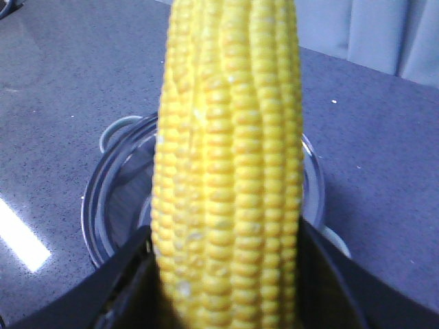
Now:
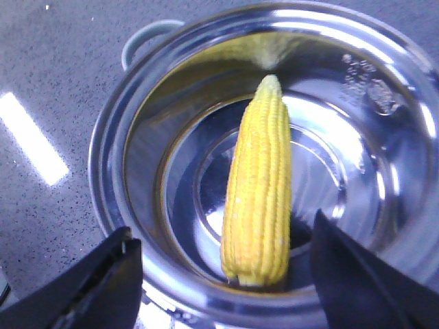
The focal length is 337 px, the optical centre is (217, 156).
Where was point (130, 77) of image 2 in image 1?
[107, 156]
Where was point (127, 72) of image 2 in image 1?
[104, 153]
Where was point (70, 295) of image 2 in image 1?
on the gripper
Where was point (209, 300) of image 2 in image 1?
hidden
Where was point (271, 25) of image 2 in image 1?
hidden
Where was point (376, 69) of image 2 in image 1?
hidden
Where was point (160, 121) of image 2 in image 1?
[130, 184]
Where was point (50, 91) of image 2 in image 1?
[42, 175]
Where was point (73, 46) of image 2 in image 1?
[58, 139]
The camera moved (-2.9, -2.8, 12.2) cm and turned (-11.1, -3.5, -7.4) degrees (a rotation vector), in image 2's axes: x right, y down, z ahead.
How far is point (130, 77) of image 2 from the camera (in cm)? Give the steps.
Match in image 1: (107, 156)
Lens distortion: small
Corrected for the turn = (107, 156) rotated by (11.1, 3.5, 7.4) degrees = (132, 78)
Parallax in x = 132 - 130 = 2 px, too small to triangulate
Depth by eye: about 25.8 cm
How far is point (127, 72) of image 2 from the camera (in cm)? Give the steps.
Match in image 1: (104, 153)
Lens distortion: small
Corrected for the turn = (104, 153) rotated by (11.1, 3.5, 7.4) degrees = (130, 74)
Parallax in x = 130 - 127 = 3 px, too small to triangulate
Depth by eye: about 25.8 cm
